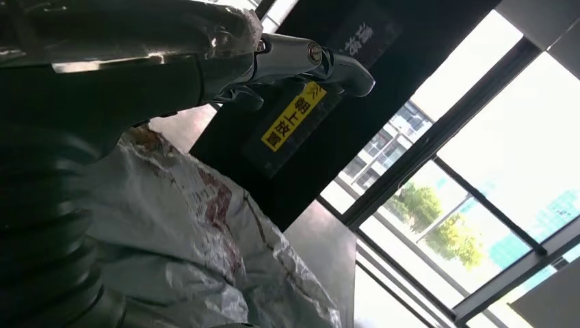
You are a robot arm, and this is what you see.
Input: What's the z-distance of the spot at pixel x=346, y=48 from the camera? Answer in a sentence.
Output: The spot at pixel x=346, y=48 sits 284 mm from the camera.
